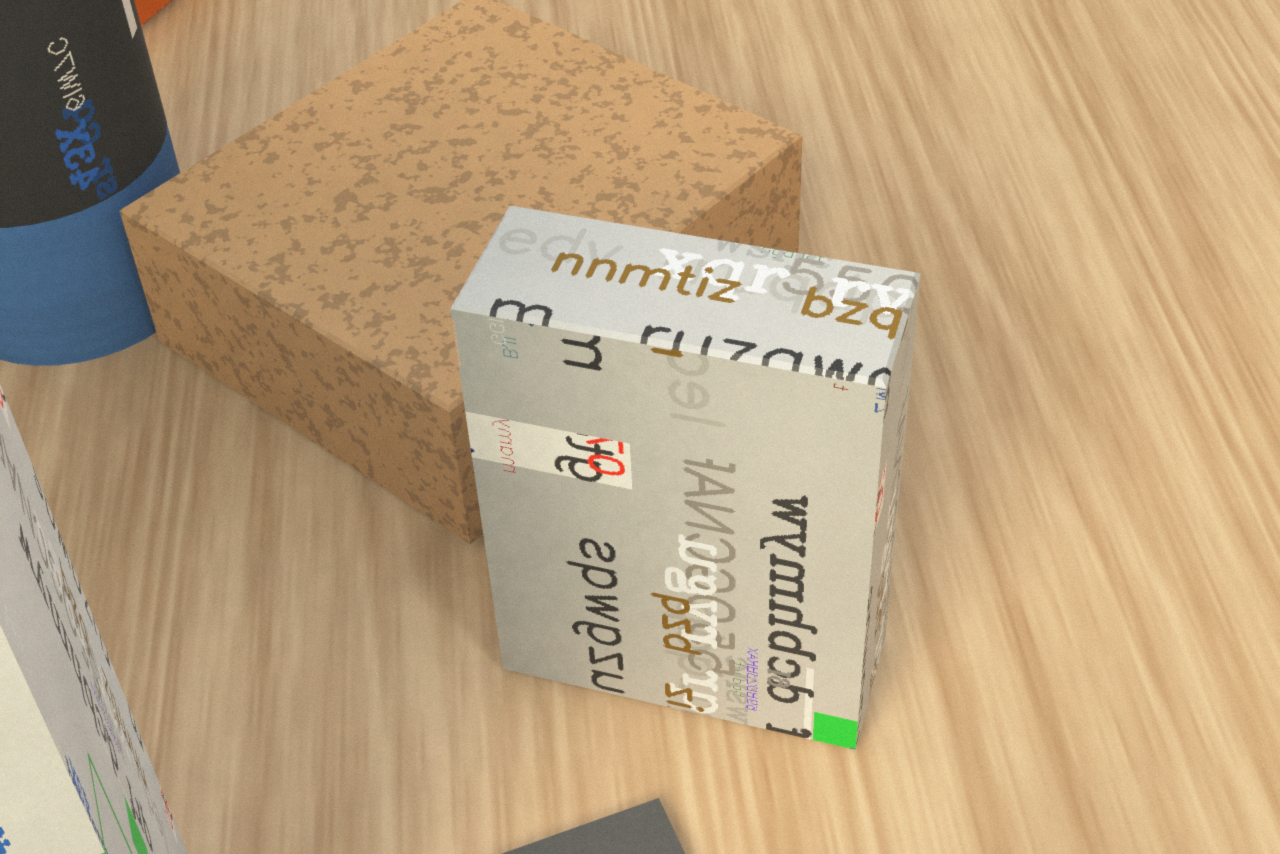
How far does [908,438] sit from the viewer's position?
380mm

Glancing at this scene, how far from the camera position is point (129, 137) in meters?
0.383

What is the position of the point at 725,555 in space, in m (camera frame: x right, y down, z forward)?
(0.014, 0.021, 0.297)

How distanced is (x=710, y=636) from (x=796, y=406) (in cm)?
6.2

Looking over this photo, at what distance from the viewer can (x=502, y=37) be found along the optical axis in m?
0.425

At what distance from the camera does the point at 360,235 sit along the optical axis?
373 mm

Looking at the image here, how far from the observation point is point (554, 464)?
294 millimetres

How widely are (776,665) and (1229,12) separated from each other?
0.906 ft

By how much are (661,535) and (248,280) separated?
117 mm

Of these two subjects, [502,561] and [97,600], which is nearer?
[502,561]

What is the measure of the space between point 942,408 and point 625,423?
4.92 inches

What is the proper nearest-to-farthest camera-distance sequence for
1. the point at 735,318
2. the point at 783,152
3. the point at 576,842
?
the point at 735,318 → the point at 576,842 → the point at 783,152

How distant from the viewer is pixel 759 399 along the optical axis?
26.9 centimetres

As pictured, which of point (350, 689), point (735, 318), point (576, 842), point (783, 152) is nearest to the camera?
point (735, 318)

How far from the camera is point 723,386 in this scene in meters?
0.269

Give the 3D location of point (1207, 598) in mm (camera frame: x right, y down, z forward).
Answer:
(111, 33, 347)

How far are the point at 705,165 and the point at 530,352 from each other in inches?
4.82

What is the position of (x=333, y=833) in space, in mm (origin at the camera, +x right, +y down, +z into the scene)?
(-54, 72, 316)

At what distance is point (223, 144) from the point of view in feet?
1.528

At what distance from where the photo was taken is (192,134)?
0.470 meters

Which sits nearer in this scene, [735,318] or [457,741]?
[735,318]

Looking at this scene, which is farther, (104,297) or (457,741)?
(104,297)

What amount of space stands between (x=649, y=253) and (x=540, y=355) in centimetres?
2.4
